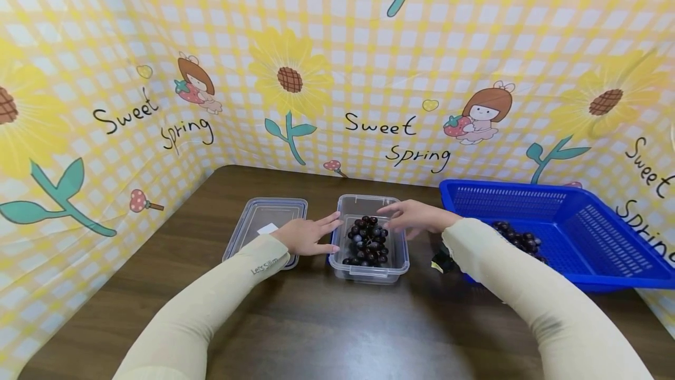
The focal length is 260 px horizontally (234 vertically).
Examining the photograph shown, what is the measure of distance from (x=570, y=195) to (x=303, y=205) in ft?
2.06

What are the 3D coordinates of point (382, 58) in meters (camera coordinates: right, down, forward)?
(0.060, -0.260, 0.457)

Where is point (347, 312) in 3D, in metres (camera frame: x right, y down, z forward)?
(-0.001, 0.235, 0.447)

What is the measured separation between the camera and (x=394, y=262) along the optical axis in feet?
1.75

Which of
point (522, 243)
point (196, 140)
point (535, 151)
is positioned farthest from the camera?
point (196, 140)

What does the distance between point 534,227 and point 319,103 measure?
0.61 metres

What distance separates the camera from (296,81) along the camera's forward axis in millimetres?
529

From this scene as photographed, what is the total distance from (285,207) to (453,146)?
44.1 centimetres

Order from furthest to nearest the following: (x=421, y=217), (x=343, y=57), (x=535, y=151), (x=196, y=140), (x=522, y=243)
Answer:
(x=196, y=140) > (x=535, y=151) > (x=522, y=243) > (x=343, y=57) > (x=421, y=217)

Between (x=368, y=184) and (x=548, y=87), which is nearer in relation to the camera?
(x=548, y=87)

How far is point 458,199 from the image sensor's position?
61.4 centimetres

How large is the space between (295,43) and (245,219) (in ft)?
1.36

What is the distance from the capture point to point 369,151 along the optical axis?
0.64 m

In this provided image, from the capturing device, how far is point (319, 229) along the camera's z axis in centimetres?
48.8

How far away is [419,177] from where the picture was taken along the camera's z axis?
0.71m

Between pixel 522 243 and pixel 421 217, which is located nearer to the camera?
pixel 421 217

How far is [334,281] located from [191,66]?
0.58m

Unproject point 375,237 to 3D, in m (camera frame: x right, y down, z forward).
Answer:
(0.055, 0.106, 0.516)

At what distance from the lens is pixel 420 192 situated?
2.367 ft

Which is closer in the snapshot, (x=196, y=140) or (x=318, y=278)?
(x=318, y=278)

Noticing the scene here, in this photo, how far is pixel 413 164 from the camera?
66.9cm

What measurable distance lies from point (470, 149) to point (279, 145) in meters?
0.48

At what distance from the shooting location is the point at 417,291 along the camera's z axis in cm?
48.4
